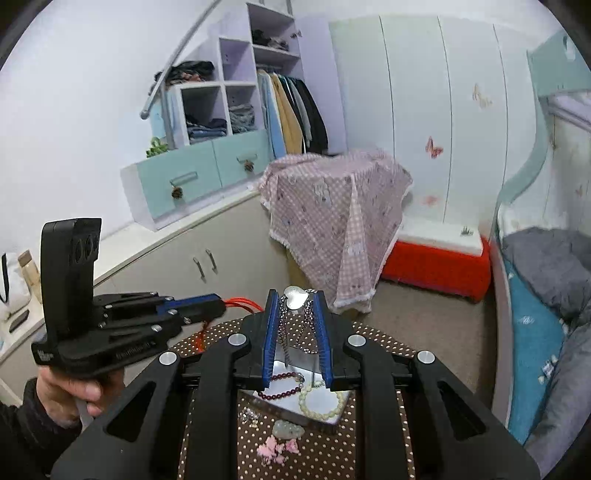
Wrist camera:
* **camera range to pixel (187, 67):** 73 cm
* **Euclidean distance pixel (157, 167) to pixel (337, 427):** 94 cm
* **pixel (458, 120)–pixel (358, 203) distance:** 94 cm
